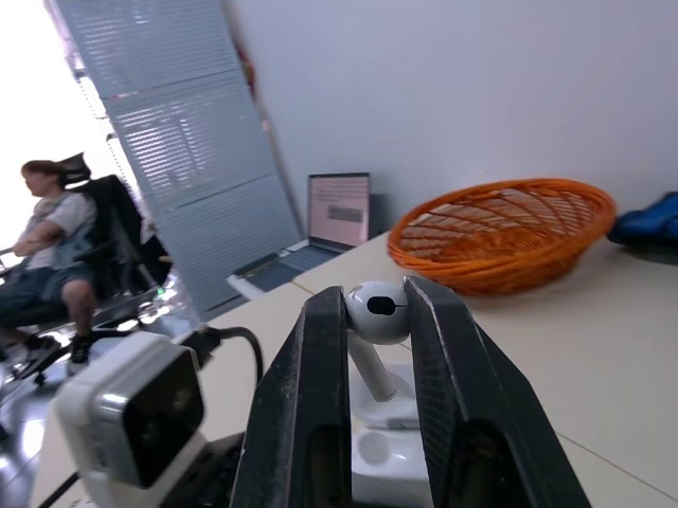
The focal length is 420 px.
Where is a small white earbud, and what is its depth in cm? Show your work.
Position in the image: (375, 304)
Edge pixels: (376, 282), (376, 343)
Apparent span = 343 − 282 = 61 px
Physical span ≈ 1.5 cm
Depth = focal length × physical span ÷ apparent span = 420 × 1.5 ÷ 61 = 10.3 cm
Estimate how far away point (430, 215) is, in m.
0.677
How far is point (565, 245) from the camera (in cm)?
44.4
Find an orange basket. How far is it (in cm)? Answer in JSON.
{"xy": [502, 237], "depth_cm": 61.3}
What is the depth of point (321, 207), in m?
1.183
